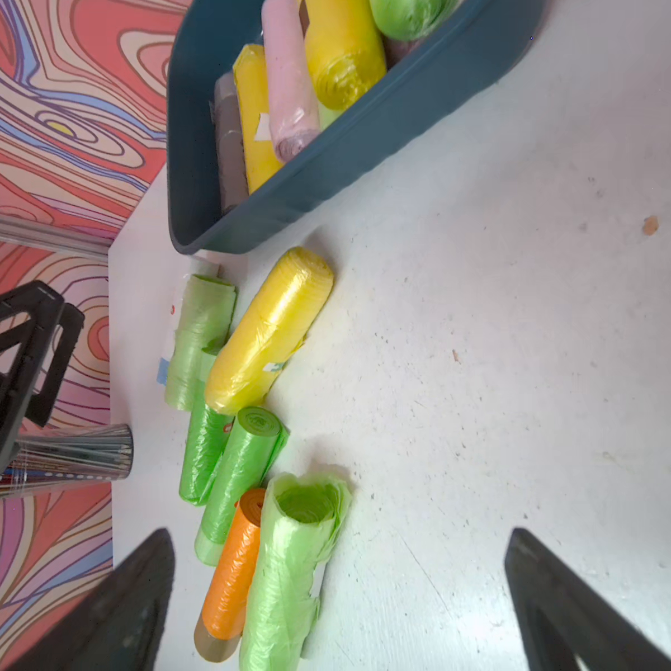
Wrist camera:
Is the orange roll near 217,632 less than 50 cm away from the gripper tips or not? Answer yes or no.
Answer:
Yes.
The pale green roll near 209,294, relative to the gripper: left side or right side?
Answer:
Left.
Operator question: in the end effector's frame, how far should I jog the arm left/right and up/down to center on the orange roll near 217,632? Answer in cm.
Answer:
Left: 10.9 cm, down: 28.3 cm.
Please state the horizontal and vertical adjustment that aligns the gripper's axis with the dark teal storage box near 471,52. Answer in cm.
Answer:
Right: 6.5 cm, up: 12.2 cm.
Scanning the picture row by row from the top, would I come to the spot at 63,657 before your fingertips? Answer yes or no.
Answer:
No.
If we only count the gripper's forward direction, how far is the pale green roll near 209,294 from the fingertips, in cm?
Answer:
30.7 cm.
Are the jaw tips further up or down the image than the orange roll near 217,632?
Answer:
Up.
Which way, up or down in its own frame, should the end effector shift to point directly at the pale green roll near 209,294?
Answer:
Down.
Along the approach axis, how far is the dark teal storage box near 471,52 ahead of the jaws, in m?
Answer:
0.167 m.
